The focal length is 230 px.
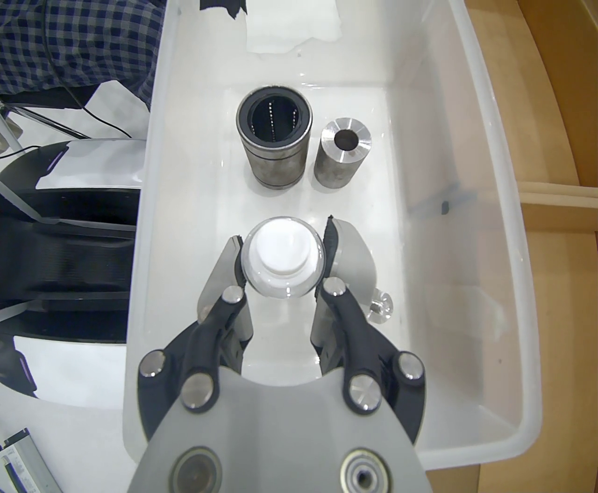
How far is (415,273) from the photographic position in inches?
7.33

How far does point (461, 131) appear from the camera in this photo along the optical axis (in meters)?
0.134

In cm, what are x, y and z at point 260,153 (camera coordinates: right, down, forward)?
(-1.8, -5.6, 14.7)

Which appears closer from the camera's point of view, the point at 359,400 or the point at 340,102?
the point at 359,400

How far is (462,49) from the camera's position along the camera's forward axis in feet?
0.432

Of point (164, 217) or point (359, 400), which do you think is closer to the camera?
point (359, 400)

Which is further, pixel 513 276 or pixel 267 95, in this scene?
pixel 267 95

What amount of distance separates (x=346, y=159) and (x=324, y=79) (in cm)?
10.6

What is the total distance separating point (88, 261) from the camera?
48.8 centimetres

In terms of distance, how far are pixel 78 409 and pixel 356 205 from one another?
24.83 inches

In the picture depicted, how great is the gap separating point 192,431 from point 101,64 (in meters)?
0.511

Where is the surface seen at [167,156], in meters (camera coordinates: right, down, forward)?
(-0.073, -0.049, 0.134)

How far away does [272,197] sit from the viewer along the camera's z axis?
0.697ft

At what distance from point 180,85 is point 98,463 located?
0.702 m

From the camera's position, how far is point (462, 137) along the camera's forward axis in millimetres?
133

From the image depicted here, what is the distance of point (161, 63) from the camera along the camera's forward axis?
0.129 metres

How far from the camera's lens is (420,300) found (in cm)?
17.8

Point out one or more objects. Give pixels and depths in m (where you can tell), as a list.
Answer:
- steel bushing (345, 155): 0.164 m
- clear bin (496, 153)
- dark bearing sleeve (274, 136)
